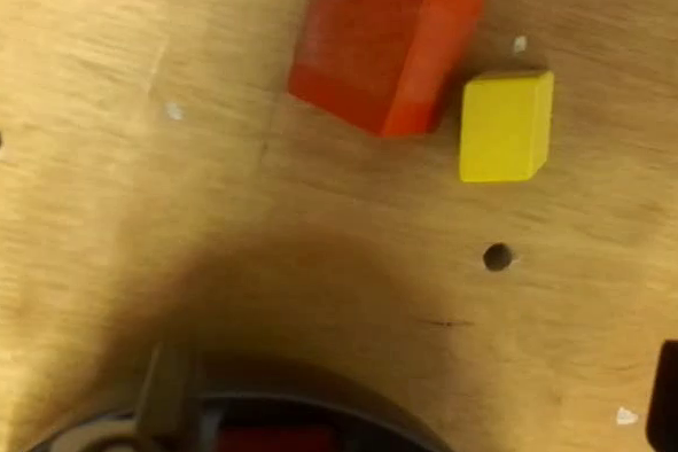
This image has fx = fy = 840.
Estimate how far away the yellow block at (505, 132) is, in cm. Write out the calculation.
Actual size ≈ 2.9 cm
Edge pixels: (502, 181), (510, 72)
Apparent size = sqrt((510 - 502)^2 + (181 - 72)^2) = 109 px
Depth = focal length * actual size / apparent size = 840 * 2.9 / 109 = 22.3 cm
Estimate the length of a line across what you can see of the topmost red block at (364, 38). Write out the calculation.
Actual size ≈ 4.2 cm
Edge pixels: (307, 17), (451, 70)
Apparent size = sqrt((451 - 307)^2 + (70 - 17)^2) = 153 px
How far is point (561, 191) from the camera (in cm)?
25.7
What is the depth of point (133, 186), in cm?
25.2
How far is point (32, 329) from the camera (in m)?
0.27
